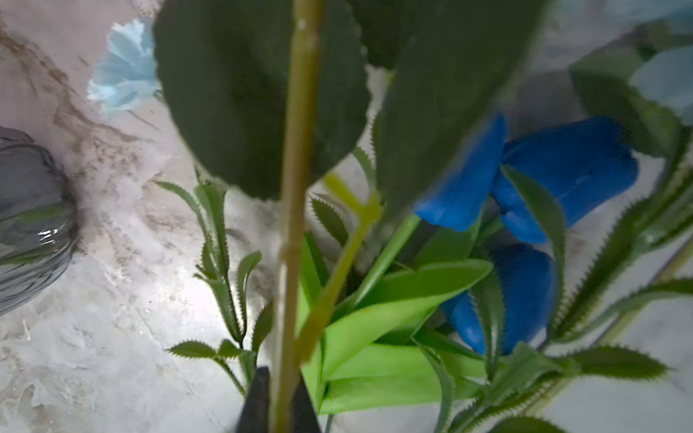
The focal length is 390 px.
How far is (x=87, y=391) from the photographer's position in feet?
0.872

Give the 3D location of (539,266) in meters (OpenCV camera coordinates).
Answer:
(0.064, 0.015, 0.151)

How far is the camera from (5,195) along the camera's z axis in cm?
17.0

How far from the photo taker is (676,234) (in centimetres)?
11.1

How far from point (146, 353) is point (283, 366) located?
203 millimetres

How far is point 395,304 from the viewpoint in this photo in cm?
15.0

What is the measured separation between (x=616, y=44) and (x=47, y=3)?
0.259 metres

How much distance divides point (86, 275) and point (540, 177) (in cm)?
25.3

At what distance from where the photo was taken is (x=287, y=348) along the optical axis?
82 mm

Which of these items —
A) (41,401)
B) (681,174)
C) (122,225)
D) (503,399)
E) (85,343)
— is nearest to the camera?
(681,174)

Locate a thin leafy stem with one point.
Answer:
[301, 62]

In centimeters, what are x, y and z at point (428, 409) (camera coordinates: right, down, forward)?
(3.7, 8.6, 21.2)

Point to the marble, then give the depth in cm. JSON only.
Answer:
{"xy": [3, 374], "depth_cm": 28.4}

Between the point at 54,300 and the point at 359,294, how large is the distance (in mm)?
223

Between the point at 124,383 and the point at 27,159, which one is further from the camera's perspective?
the point at 124,383

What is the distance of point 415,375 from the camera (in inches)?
6.88

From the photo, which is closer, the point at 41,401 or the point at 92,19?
the point at 92,19

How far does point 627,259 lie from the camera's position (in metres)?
0.121

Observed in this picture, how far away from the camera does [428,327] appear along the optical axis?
171 mm
